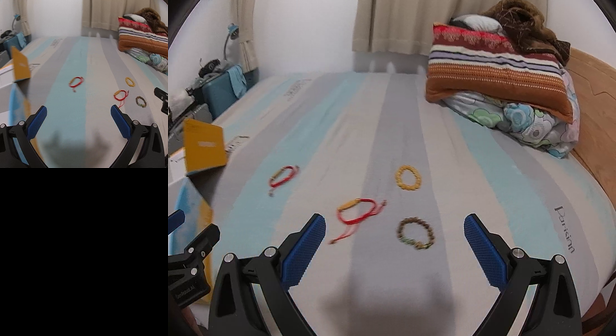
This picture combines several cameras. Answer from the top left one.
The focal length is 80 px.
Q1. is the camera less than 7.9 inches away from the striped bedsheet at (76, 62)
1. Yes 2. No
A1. 2

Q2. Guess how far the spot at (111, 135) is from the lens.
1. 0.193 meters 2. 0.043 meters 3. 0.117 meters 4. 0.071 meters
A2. 1

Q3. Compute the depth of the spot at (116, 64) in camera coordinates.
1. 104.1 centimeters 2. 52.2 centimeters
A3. 2

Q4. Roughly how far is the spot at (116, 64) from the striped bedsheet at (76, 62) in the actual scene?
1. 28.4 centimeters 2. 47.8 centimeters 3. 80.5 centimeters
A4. 1

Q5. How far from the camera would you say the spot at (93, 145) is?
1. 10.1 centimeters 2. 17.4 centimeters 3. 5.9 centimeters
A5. 2

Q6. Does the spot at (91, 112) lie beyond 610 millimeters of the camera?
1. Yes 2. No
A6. 2

